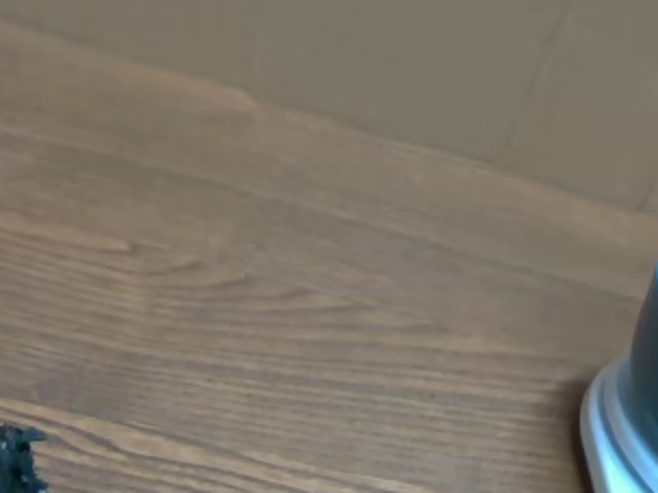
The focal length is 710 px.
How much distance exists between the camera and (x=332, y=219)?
1.545 ft

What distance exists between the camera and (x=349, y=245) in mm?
452

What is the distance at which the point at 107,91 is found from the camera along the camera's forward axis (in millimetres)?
534

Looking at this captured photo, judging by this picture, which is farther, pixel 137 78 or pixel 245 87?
pixel 245 87

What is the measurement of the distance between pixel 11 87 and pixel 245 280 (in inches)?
9.50

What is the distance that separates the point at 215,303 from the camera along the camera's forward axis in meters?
0.37

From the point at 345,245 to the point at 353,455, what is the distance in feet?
0.54

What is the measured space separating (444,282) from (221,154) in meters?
0.18

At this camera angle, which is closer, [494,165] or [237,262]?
[237,262]

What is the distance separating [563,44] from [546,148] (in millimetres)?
95

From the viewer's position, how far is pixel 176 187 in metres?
0.45

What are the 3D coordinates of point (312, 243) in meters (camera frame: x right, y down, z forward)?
(-0.009, -0.002, 0.441)

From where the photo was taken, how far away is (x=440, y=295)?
1.419 ft

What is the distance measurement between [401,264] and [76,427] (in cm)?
22.4

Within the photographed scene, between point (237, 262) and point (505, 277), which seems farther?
point (505, 277)

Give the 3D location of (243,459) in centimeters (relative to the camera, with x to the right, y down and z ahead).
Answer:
(-3.5, 8.8, 29.7)

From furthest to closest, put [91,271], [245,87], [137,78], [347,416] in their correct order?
1. [245,87]
2. [137,78]
3. [91,271]
4. [347,416]

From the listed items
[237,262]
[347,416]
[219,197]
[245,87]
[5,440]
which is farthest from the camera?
[245,87]

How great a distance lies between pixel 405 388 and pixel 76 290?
16.9 centimetres

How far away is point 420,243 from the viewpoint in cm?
47.6

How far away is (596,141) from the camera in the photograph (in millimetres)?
610

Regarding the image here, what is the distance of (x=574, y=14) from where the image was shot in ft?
1.82

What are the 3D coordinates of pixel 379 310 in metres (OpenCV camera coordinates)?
(0.030, 0.036, 0.404)
